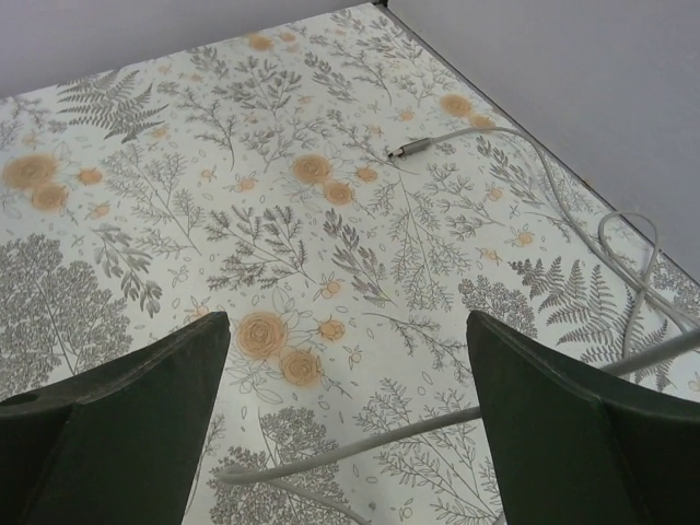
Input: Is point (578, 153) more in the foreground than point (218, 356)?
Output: no
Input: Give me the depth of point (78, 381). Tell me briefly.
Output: About 85 mm.
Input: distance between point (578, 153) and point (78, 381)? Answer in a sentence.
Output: The distance is about 523 mm.
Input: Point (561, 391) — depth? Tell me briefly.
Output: About 82 mm.
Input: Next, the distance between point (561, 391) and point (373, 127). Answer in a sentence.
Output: That's roughly 431 mm.
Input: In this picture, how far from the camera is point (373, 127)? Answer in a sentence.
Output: That's 474 mm.
